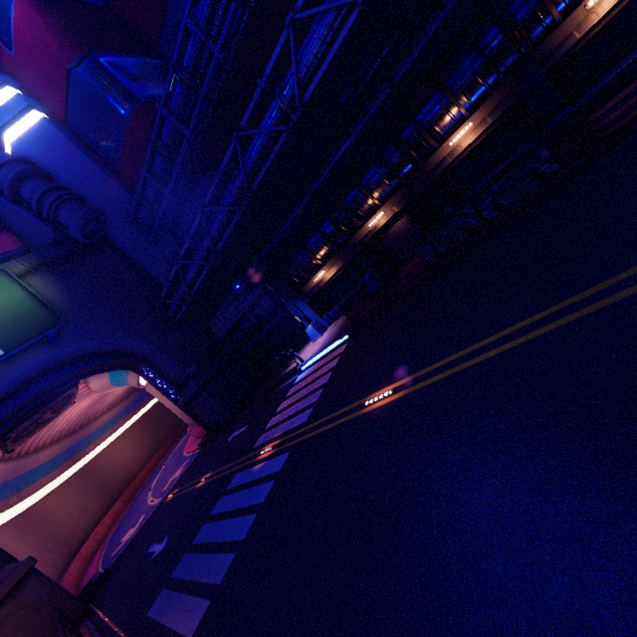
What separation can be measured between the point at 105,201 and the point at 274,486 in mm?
27637

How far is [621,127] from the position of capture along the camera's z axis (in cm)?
875

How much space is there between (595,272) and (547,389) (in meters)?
2.69

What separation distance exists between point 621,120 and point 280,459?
1424 centimetres

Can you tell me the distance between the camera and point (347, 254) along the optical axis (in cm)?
1803

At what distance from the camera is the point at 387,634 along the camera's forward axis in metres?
3.93

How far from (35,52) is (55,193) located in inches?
451

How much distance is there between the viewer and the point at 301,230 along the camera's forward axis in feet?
58.4

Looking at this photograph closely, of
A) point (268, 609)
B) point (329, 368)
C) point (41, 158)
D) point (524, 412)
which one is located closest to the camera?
point (524, 412)

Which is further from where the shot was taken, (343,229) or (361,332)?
(343,229)

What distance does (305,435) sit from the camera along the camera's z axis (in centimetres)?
1094

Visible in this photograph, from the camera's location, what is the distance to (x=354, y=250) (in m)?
17.7

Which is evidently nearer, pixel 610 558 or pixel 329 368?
pixel 610 558

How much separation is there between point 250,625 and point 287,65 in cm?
3143

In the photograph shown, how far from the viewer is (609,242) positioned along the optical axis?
6.05 metres

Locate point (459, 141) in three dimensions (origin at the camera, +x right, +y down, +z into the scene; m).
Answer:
(5.82, -7.30, 13.16)

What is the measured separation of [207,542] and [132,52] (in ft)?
116

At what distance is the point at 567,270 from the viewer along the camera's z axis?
6418mm

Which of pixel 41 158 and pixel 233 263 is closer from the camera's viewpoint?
pixel 233 263

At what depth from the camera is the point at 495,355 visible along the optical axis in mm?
6219

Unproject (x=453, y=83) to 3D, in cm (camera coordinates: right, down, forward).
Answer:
(531, -927, 1254)

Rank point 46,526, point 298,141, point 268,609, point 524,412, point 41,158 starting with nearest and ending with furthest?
1. point 524,412
2. point 268,609
3. point 298,141
4. point 41,158
5. point 46,526

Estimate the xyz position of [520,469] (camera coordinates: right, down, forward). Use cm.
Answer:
(263, 197, 416)
